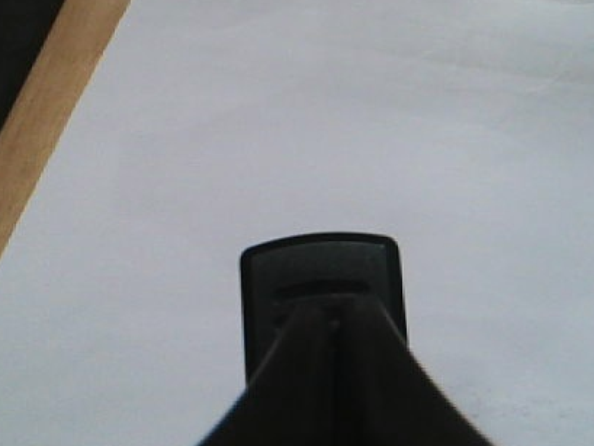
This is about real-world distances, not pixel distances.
How distant is the spot at pixel column 77, row 231 from the spot at pixel column 186, row 41? A rough figure will do. Say it as you would aloud.
ninety-six millimetres

Could you estimate how far the spot at pixel column 556, row 170 is from the camera? A rough figure will do. Say it as you would aloud.
two hundred forty-nine millimetres

In this picture, how far from the camera is the spot at pixel column 18, row 282? A rough figure will do. Say it as you would aloud.
two hundred sixty-seven millimetres

